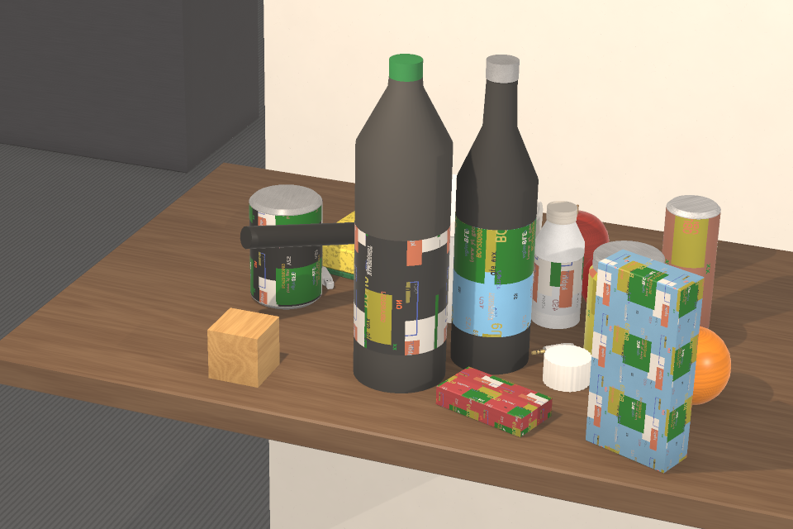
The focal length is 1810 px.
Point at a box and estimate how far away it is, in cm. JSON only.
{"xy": [643, 359], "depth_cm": 153.7}
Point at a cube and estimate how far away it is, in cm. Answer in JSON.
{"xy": [243, 347], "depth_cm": 167.7}
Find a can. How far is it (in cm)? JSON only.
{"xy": [286, 265], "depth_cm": 181.5}
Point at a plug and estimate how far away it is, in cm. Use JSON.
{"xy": [327, 278], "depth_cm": 188.8}
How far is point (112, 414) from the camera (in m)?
3.419
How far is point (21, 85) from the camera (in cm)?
459.6
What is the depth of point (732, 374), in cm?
173.0
